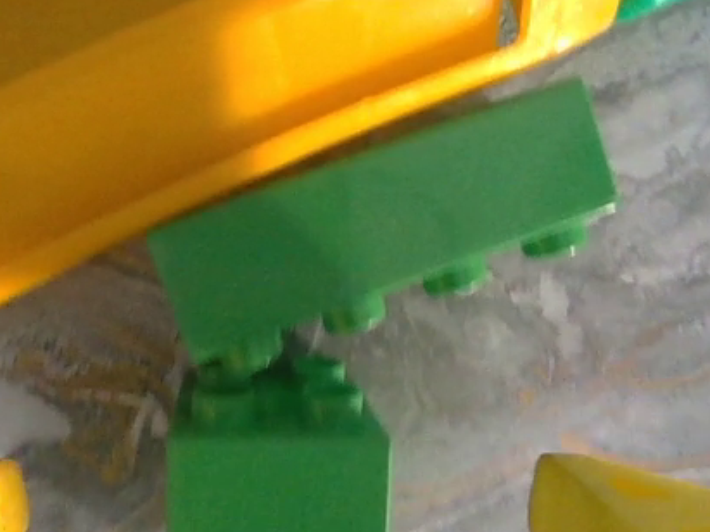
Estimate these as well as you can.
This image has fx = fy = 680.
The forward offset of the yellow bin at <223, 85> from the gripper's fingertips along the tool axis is 0.4 inches.
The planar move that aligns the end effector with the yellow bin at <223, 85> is 0.2 inches left and 2.1 inches up.
